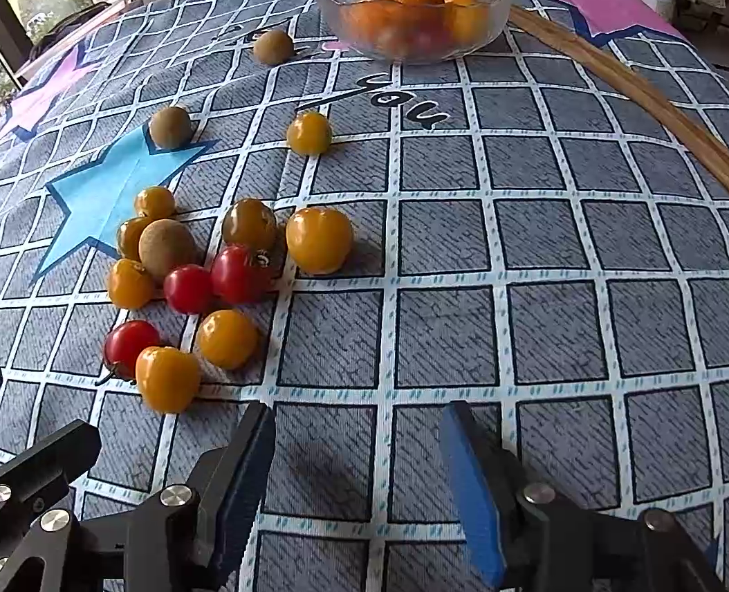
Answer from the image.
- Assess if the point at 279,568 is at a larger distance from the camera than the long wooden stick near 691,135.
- no
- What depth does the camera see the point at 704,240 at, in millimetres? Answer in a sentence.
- The estimated depth of the point at 704,240 from the camera is 143 millimetres.
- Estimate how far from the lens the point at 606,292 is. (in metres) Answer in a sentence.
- The depth of the point at 606,292 is 0.14 metres.
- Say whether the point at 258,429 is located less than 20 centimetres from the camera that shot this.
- yes
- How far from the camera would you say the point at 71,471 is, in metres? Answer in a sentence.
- Relative to the camera, the point at 71,471 sits at a depth of 0.11 metres.
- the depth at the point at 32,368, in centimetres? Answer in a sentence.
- Looking through the camera, the point at 32,368 is about 16 centimetres away.
